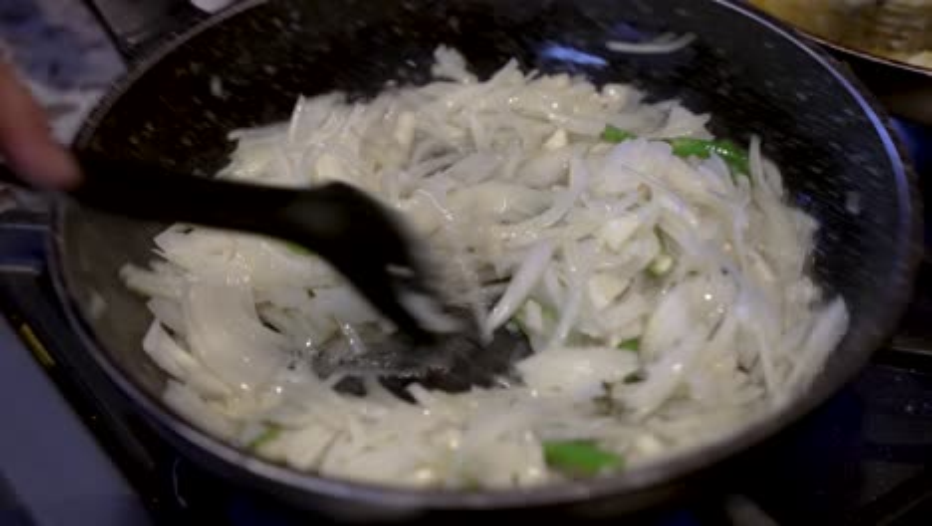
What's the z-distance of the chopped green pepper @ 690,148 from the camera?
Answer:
about 49.7 cm
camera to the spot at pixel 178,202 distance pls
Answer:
about 39.7 cm
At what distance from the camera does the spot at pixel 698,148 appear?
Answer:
about 49.7 cm
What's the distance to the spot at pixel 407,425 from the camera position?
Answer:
about 42.6 cm
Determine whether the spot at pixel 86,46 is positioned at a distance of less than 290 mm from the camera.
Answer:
no
